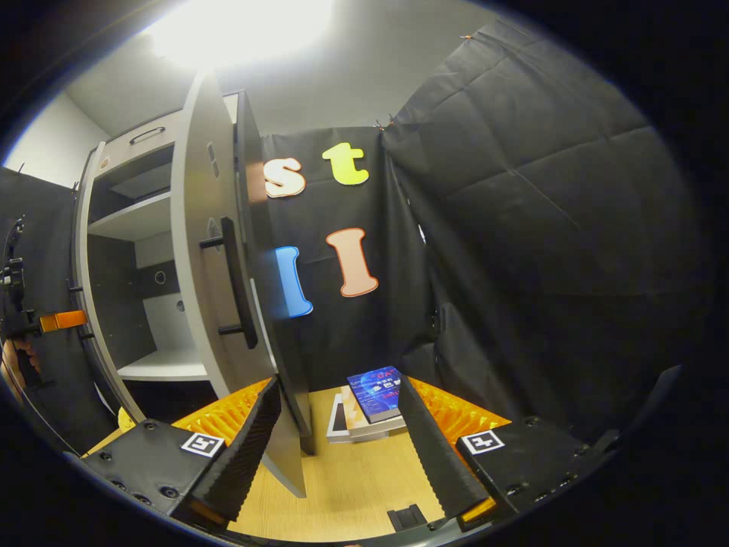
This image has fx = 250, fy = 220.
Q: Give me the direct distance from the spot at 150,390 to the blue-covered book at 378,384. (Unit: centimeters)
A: ~71.1cm
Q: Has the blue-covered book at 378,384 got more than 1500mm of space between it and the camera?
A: No
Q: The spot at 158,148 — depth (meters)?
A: ~0.342m
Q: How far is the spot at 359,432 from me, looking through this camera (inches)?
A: ~19.8in
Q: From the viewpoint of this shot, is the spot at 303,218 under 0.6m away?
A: No
